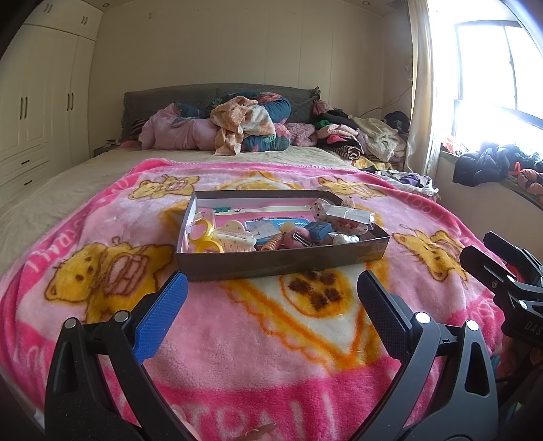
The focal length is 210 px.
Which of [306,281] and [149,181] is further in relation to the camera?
[149,181]

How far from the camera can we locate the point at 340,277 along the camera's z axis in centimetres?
25.4

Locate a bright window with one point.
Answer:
(492,68)

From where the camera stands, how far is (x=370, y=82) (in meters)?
2.042

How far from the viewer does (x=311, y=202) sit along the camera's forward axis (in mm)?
474

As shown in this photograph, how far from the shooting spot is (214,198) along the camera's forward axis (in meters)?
0.422

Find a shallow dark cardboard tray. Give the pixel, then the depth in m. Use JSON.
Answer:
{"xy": [272, 265], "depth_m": 0.244}

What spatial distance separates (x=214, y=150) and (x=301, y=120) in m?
1.152

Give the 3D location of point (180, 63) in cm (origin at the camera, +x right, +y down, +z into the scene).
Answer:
(-102.3, -172.9, 173.4)

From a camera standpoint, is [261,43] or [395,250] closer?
[395,250]

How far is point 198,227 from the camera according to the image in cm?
26.9

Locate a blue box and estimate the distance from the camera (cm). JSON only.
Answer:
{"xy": [319, 231], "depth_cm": 28.9}

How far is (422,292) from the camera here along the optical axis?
0.223 meters

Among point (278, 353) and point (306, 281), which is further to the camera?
point (306, 281)

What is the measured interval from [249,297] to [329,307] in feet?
0.298

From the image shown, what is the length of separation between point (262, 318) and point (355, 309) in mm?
108

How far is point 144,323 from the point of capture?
62mm

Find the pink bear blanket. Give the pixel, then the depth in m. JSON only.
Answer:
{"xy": [238, 339], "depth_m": 0.170}

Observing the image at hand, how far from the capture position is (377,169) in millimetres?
1651

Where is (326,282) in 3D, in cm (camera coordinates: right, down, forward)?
(7.0, 8.4, 24.6)

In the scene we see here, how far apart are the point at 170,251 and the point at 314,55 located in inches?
101.74

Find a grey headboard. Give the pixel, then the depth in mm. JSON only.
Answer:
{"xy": [175, 95], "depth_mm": 1744}
